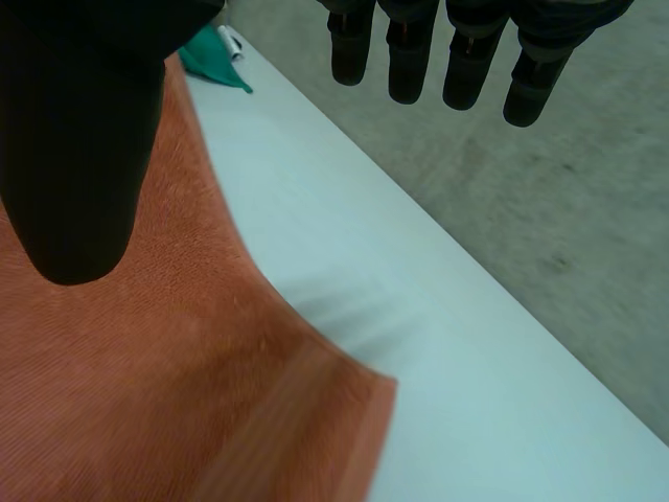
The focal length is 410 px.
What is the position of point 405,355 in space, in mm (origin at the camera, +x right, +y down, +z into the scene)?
(61, 88, 338)

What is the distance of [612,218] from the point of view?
0.494m

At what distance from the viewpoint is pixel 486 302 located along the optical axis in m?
0.507

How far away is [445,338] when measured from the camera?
0.393 m

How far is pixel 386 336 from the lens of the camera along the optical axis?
1.129 ft

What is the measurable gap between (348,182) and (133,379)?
1.293 ft

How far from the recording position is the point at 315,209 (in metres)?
0.442

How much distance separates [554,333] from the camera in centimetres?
54.7

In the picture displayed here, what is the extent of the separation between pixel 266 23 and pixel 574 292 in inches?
27.84

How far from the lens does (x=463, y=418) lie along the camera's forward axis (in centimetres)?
31.9

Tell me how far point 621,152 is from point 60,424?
58.1cm

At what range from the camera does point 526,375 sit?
1.391 feet

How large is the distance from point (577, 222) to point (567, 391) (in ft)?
0.685

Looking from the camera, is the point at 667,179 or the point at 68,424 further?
the point at 667,179

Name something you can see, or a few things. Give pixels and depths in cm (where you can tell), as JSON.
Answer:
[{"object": "teal garment", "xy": [214, 53], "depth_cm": 53.5}, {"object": "towel", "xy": [137, 397]}]

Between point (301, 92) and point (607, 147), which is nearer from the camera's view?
point (607, 147)

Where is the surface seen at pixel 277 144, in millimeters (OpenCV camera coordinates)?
(-67, -129, 516)
